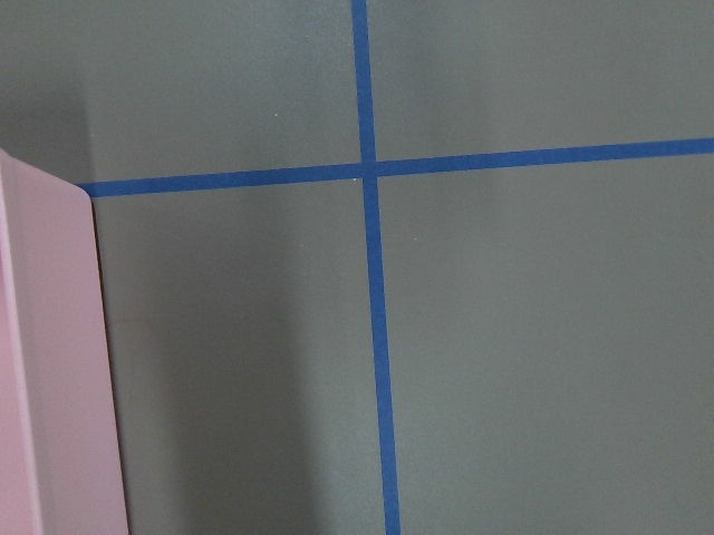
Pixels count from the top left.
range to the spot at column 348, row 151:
347 mm
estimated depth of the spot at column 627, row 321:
346 mm
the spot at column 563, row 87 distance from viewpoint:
344 mm
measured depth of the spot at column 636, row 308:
346 mm
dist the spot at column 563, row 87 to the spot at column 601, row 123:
35 mm
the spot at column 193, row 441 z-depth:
350 mm
